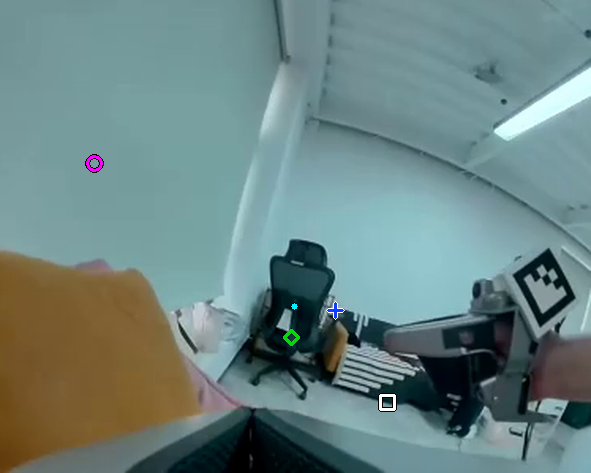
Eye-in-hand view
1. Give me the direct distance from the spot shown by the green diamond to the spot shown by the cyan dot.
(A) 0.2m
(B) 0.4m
A
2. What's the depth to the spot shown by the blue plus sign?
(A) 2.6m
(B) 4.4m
A
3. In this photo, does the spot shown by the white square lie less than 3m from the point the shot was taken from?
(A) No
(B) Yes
B
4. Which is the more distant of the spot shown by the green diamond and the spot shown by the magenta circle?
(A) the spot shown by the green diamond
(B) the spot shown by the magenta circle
A
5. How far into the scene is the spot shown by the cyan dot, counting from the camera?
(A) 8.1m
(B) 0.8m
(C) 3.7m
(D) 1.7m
D
